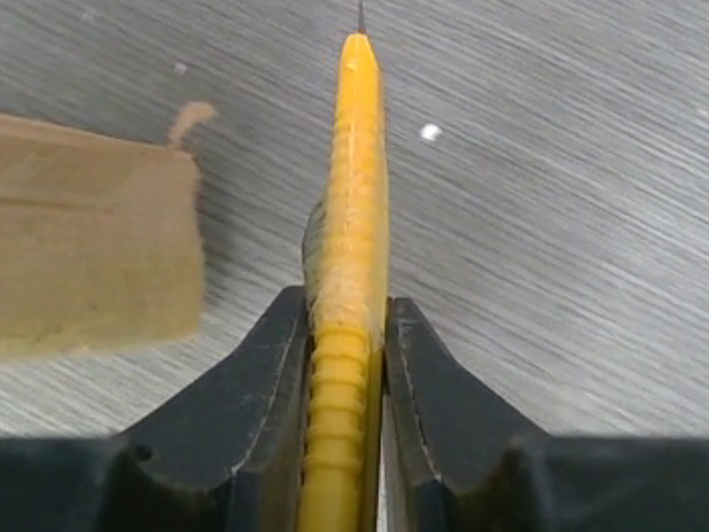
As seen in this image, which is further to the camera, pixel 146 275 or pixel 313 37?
pixel 313 37

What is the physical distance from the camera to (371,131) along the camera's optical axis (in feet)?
0.460

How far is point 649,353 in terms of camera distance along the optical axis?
23.9cm

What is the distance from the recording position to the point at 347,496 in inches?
3.88

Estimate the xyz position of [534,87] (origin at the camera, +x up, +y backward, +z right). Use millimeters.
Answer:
(54, -236, 55)

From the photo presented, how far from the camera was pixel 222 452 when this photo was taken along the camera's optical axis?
0.251ft

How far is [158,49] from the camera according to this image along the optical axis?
244mm

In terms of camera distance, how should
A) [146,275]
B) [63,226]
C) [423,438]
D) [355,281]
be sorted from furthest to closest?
1. [146,275]
2. [63,226]
3. [355,281]
4. [423,438]

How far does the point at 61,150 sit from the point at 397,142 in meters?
0.105

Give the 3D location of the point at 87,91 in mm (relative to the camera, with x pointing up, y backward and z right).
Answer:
(55, -247, -84)

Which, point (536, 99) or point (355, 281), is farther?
point (536, 99)

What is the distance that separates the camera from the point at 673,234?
235 mm

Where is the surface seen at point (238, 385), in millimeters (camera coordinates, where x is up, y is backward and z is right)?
(-15, -98, -14)

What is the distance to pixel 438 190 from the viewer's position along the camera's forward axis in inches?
9.47

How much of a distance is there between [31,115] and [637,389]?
207 millimetres

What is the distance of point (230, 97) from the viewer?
24.3 cm

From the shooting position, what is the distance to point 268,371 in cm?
10.3

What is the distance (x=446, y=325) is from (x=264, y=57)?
0.100 metres

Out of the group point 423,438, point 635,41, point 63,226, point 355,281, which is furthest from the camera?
point 635,41

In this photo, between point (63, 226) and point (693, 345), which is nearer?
point (63, 226)

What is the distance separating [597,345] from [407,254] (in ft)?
0.209

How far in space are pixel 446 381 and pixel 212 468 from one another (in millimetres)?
39

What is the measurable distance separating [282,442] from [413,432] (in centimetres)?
1.4
